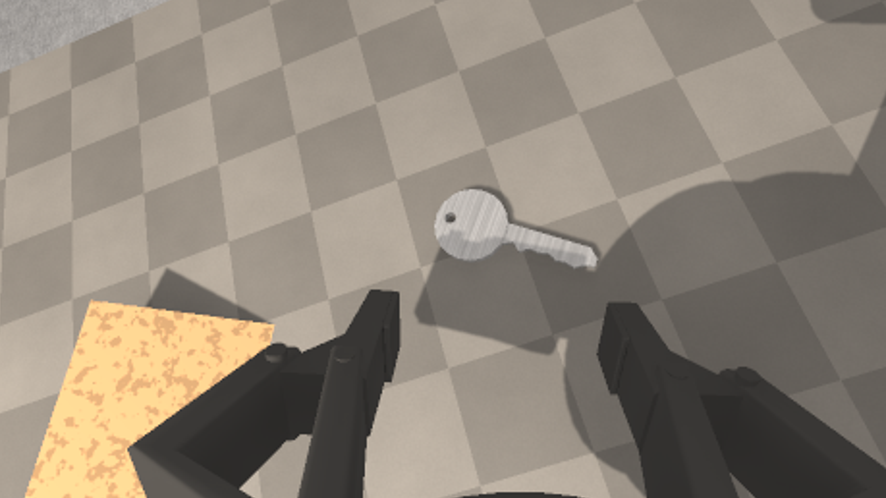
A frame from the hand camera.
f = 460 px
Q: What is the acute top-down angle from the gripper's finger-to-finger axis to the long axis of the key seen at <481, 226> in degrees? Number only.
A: 9
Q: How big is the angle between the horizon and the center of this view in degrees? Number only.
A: 70
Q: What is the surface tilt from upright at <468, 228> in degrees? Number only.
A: 90
